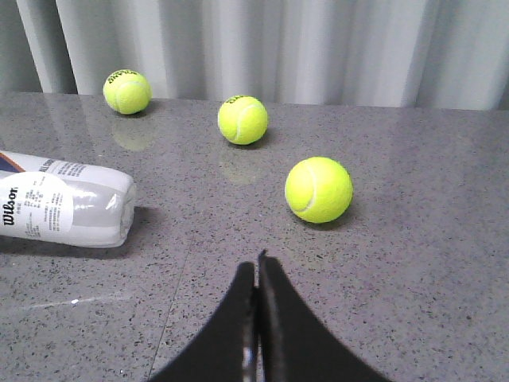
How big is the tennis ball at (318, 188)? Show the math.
Physical size ≈ 6.5 cm
Endpoints: (295, 213), (341, 166)
Apparent size = √((341 - 295)² + (213 - 166)²) = 66 px
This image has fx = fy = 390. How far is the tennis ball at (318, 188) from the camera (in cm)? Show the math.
Distance from the camera = focal length × physical size / apparent size = 390 × 6.5 / 66 = 38.4 cm
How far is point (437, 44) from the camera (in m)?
0.630
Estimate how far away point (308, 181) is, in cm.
37.2
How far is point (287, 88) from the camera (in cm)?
67.7
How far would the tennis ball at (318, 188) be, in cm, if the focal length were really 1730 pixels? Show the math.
Distance from the camera = focal length × physical size / apparent size = 1730 × 6.5 / 66 = 170.4 cm
